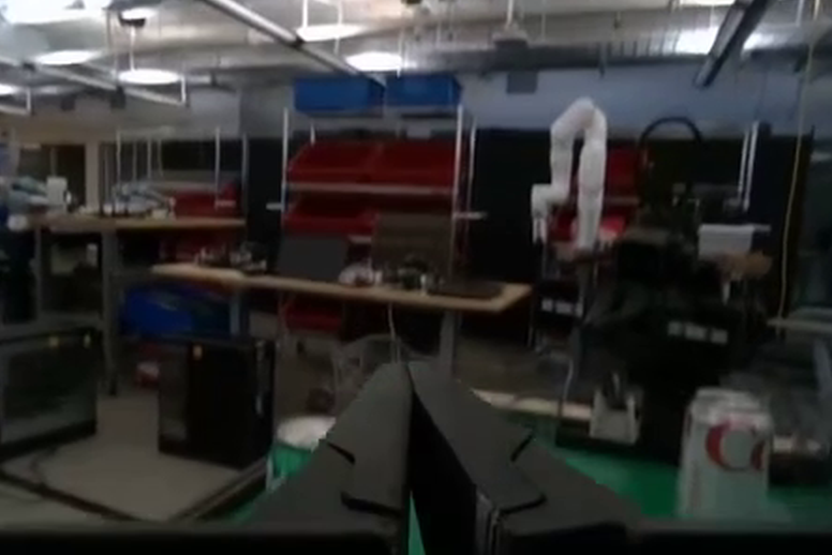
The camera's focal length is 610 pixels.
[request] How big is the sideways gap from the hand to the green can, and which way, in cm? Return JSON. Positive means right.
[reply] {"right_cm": -4.1}
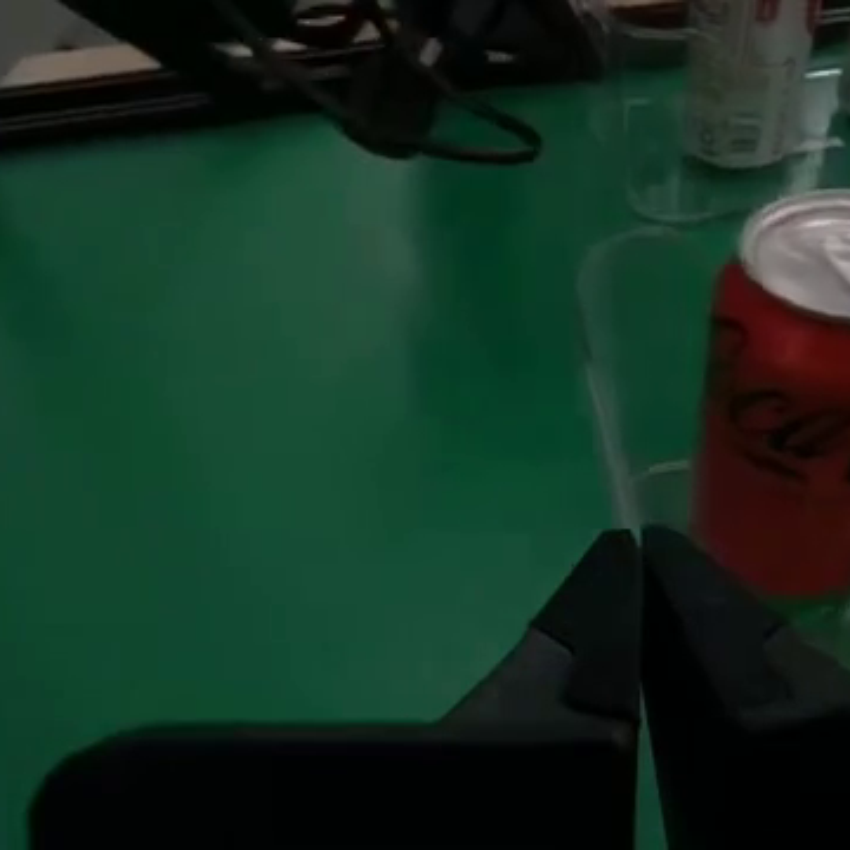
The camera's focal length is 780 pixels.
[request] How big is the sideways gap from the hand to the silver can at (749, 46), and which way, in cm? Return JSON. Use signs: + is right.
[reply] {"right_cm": 9.8}
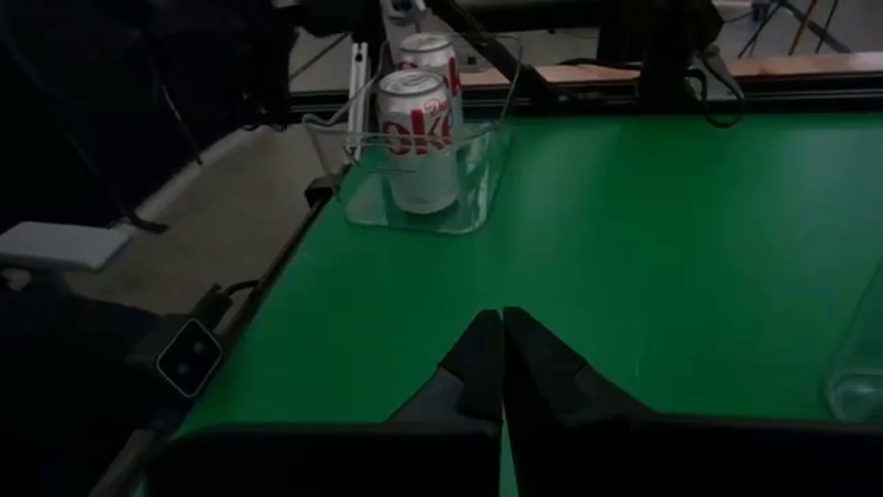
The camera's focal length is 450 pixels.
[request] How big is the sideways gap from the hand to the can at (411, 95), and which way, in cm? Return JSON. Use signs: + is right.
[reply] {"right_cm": -3.9}
